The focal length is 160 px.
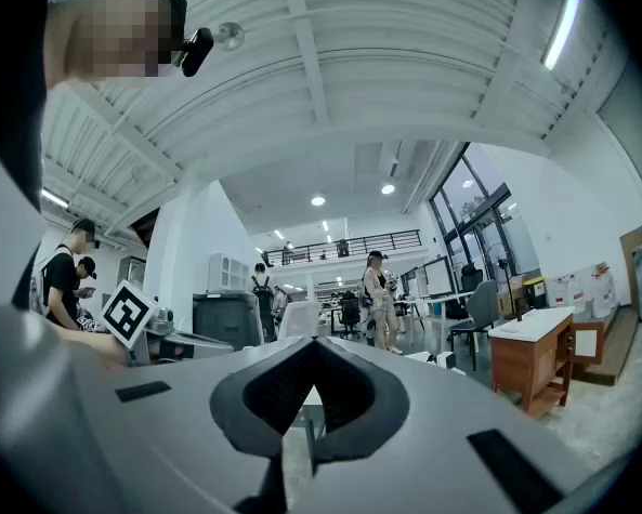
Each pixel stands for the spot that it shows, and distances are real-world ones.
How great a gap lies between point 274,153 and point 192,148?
1077 millimetres

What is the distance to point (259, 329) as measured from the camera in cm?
169.5

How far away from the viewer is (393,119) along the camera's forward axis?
1.27 meters

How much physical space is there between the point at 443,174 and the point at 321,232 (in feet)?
18.09

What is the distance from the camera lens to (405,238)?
7124 mm

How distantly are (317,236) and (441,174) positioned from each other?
5.62 metres

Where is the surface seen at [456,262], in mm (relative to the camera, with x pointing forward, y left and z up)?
(4962, -4852, -189)

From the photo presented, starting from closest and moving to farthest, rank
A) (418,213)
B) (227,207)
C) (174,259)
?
(174,259) → (227,207) → (418,213)

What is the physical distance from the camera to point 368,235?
24.354ft

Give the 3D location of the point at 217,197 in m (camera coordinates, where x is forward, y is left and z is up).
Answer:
(3.049, 2.229, 1.291)

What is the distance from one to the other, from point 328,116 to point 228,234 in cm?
310.2

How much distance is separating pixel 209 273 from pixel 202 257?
0.33 meters

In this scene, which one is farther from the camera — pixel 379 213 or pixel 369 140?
pixel 379 213

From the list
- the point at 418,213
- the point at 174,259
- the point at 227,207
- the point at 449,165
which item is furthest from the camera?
the point at 418,213

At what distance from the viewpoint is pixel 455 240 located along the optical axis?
495.6 cm

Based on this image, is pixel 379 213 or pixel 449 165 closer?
pixel 449 165

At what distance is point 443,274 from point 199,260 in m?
3.63

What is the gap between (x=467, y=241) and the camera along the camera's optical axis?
433.2 centimetres

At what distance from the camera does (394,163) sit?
4.58 m

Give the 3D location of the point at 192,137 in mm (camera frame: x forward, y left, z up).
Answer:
(1312, 1451, 1366)

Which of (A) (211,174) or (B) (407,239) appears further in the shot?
(B) (407,239)

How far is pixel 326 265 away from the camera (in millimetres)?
6853

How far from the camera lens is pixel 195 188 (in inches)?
57.96
